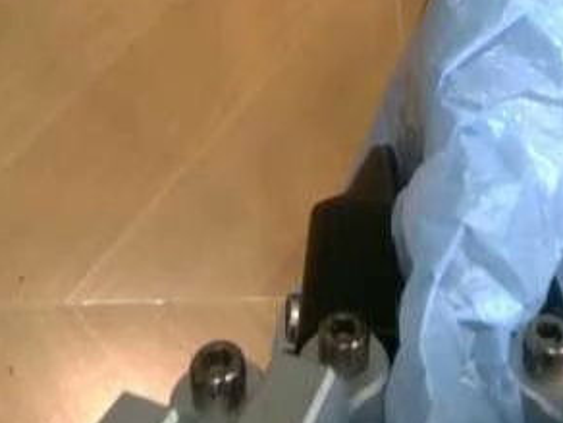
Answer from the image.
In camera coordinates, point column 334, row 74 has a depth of 81.8 centimetres.
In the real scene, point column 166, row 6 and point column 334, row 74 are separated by 22.4 centimetres, point to point.
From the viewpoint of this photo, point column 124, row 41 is 80.1 centimetres away.
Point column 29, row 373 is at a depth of 69.0 centimetres.
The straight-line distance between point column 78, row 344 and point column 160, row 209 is 14.1 centimetres.
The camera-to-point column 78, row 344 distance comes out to 70.1 centimetres.
